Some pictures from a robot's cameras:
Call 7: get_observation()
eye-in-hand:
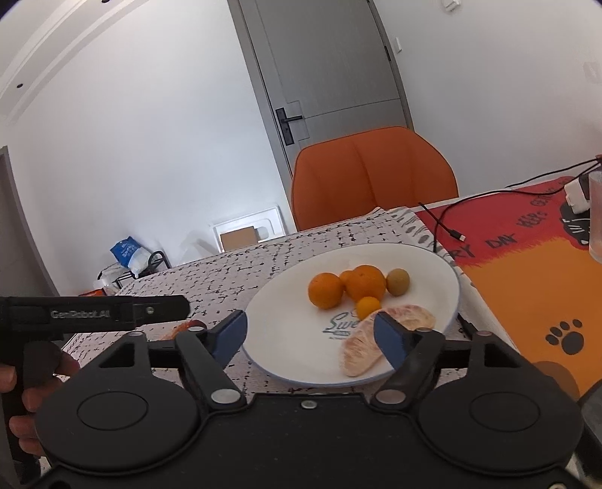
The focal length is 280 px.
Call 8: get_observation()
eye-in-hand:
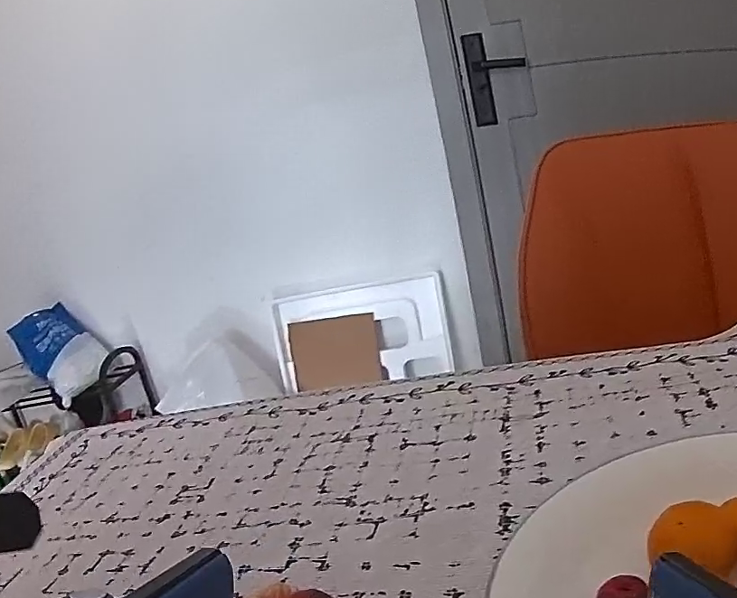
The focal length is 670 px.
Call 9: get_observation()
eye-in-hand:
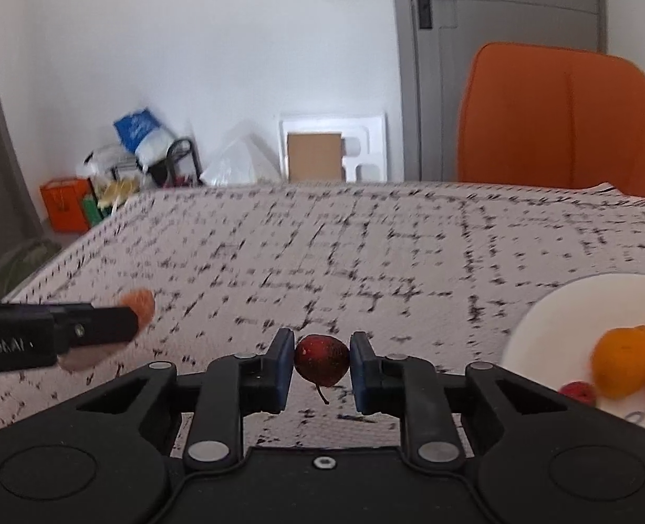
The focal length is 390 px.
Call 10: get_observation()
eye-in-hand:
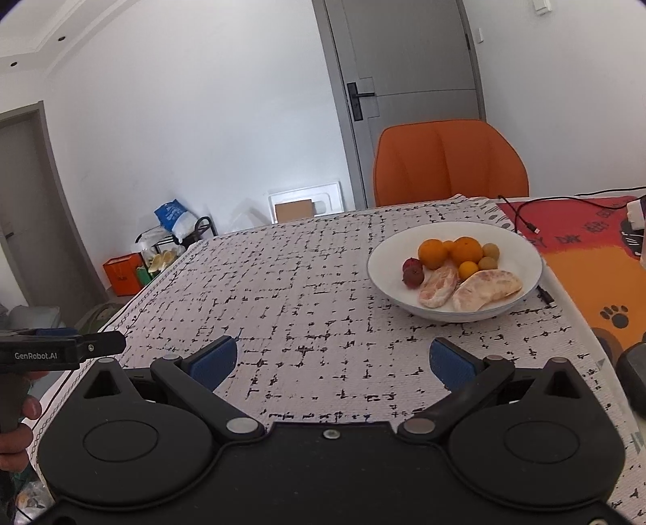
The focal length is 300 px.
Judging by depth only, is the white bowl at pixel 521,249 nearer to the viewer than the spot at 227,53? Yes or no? Yes
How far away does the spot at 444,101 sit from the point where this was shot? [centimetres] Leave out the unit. 149
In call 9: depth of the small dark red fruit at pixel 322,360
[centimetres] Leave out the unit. 12
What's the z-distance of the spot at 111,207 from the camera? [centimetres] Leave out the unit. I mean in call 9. 187
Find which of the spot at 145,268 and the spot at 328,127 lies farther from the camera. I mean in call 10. spot at 145,268
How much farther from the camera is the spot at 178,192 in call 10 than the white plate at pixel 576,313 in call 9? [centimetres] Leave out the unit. 175
